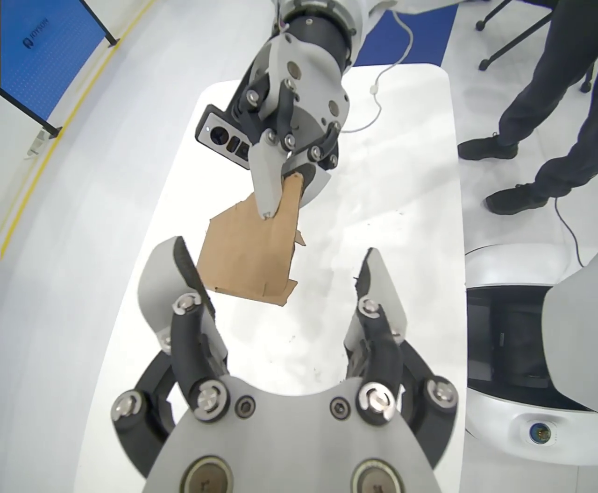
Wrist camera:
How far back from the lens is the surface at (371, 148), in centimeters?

41.9 centimeters

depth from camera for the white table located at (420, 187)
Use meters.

0.374 meters

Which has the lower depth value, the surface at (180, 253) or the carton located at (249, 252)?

the surface at (180, 253)

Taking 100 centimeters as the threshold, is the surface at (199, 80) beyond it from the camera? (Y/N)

Y

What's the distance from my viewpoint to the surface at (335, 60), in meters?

0.159 meters

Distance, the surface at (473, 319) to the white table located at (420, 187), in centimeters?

55.3 centimeters

